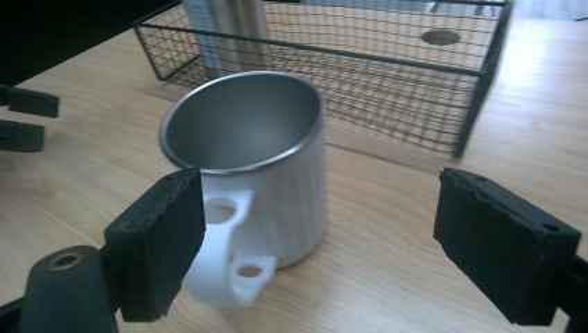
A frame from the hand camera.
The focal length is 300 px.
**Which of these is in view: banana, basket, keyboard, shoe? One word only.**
Basket

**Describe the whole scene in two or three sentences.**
A silver metal mug with a light-coloured handle stands on a light wood-grain surface, between two dark gripper fingers. Behind it is a black wire basket with a shiny metallic cylindrical object in it. Another dark pronged object pokes in from the left edge.

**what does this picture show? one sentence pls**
A gripper's view of a metal mug on a wooden-looking tabletop, with a wire basket behind it.

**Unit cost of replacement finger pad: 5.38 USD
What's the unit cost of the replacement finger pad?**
5.38 USD

**I'd like the distance from the camera to point (x=192, y=318). (in centimetres) Number only.**
18.6

**So how far away from us is point (x=162, y=224) in this picture, in centimetres? Number only.**
6.8

**Estimate depth: the point at (x=255, y=167). (in centimetres) Number only.**
12.7

